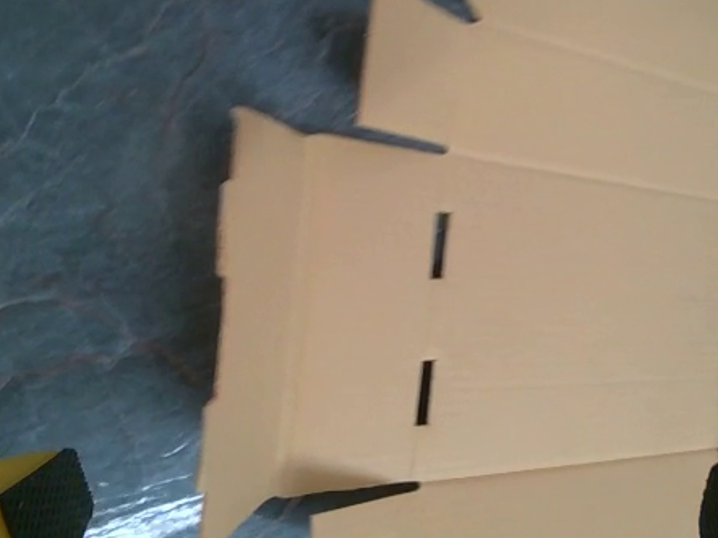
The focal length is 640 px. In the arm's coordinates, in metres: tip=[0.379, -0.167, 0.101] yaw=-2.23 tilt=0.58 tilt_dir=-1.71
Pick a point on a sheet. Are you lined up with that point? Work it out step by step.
Sheet: pixel (589, 277)
Spot straight below the gripper: (262, 357)
Gap right in the image: about 0.127 m
Gap up in the image: about -0.002 m
Image right, in the arm's axes = (cos(yaw), sin(yaw)) = (cos(-2.23), sin(-2.23)) = (-0.612, -0.790)
Image up, in the arm's axes = (-sin(yaw), cos(yaw)) = (0.790, -0.612)
Move = gap right * image right + gap up * image up = 0.127 * (-0.612, -0.790) + (-0.002) * (0.790, -0.612) = (-0.079, -0.099) m
Target = tip + move = (0.379, -0.167) + (-0.079, -0.099) = (0.300, -0.266) m
Distance to move = sqrt((-0.079)^2 + (-0.099)^2) = 0.127 m
Lined up (within 0.02 m)? 0.127 >= 0.02, so no
